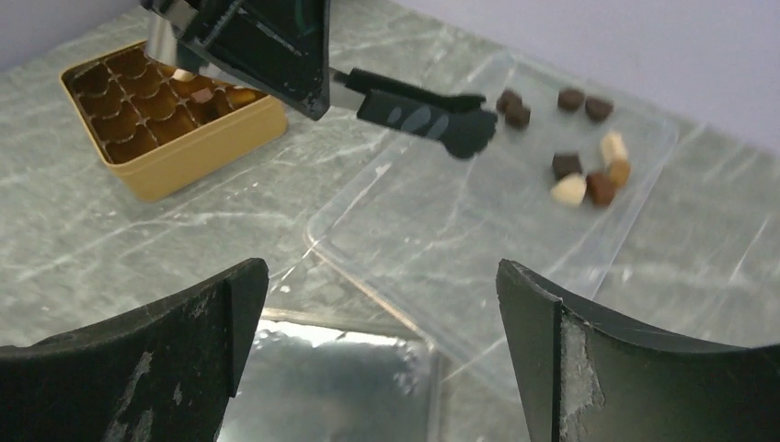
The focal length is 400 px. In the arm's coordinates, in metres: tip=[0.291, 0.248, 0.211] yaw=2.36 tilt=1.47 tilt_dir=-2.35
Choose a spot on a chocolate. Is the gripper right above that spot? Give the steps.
Chocolate: pixel (567, 165)
Spot straight below the gripper: (397, 386)
Gap right in the picture ≈ 0.178 m
Gap up in the picture ≈ 0.218 m
Picture right, in the arm's axes = (cos(yaw), sin(yaw)) = (cos(2.36), sin(2.36)) = (-0.710, 0.704)
Picture up, in the arm's axes = (-sin(yaw), cos(yaw)) = (-0.704, -0.710)
Move = gap right × picture right + gap up × picture up = 0.178 × (-0.710, 0.704) + 0.218 × (-0.704, -0.710) = (-0.280, -0.029) m
Target = tip + move = (0.291, 0.248) + (-0.280, -0.029) = (0.011, 0.219) m
Distance to move = √((-0.280)² + (-0.029)²) = 0.281 m
Lined up (within 0.02 m)? 0.281 ≥ 0.02, so no
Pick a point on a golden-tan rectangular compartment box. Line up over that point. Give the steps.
Golden-tan rectangular compartment box: pixel (171, 128)
Spot straight below the gripper: (397, 386)
Gap right in the picture ≈ -0.230 m
Gap up in the picture ≈ 0.235 m
Picture right, in the arm's axes = (cos(yaw), sin(yaw)) = (cos(2.36), sin(2.36)) = (-0.710, 0.704)
Picture up, in the arm's axes = (-sin(yaw), cos(yaw)) = (-0.704, -0.710)
Move = gap right × picture right + gap up × picture up = -0.230 × (-0.710, 0.704) + 0.235 × (-0.704, -0.710) = (-0.002, -0.329) m
Target = tip + move = (0.291, 0.248) + (-0.002, -0.329) = (0.289, -0.081) m
Distance to move = √((-0.002)² + (-0.329)²) = 0.329 m
Already lined up (within 0.02 m)? 0.329 ≥ 0.02, so no
